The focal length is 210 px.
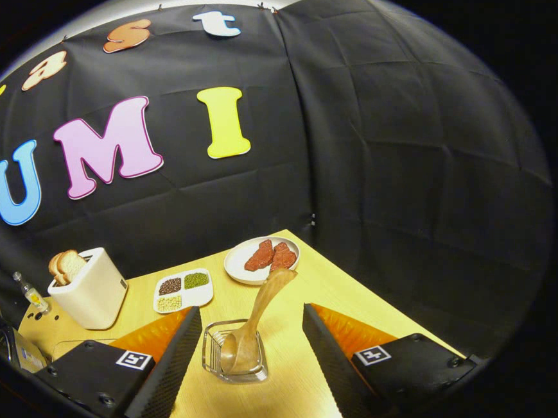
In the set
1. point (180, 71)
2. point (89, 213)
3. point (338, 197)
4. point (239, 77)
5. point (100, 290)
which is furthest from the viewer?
point (338, 197)

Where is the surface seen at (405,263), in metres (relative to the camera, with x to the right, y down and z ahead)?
(0.549, 0.247, 0.726)

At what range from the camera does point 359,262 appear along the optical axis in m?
0.889

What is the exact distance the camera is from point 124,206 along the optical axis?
0.517 m

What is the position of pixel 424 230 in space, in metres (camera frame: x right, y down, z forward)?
(0.568, 0.082, 0.645)

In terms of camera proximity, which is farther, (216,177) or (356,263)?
(356,263)

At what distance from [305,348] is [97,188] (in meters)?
0.730

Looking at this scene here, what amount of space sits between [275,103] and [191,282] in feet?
2.641

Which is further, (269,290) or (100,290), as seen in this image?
(100,290)

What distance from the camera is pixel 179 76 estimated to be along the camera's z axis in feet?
1.700

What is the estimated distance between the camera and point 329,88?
712 millimetres

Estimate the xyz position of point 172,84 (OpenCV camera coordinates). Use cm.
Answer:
(-34.3, -50.0, 51.4)

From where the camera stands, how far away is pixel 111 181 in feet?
1.564

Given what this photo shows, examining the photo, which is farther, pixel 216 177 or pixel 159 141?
pixel 216 177

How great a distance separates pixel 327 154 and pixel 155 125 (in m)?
0.679

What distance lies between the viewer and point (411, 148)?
59.2cm

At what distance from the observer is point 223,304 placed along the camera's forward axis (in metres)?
0.386

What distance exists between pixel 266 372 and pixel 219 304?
0.224m

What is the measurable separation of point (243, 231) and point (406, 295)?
82.8cm

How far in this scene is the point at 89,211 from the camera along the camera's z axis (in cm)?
44.6

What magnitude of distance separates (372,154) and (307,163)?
30.0 cm

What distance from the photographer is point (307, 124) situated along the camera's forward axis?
2.753 ft

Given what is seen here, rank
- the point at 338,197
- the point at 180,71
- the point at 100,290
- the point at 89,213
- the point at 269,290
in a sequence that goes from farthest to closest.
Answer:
the point at 338,197 > the point at 180,71 > the point at 89,213 > the point at 100,290 > the point at 269,290
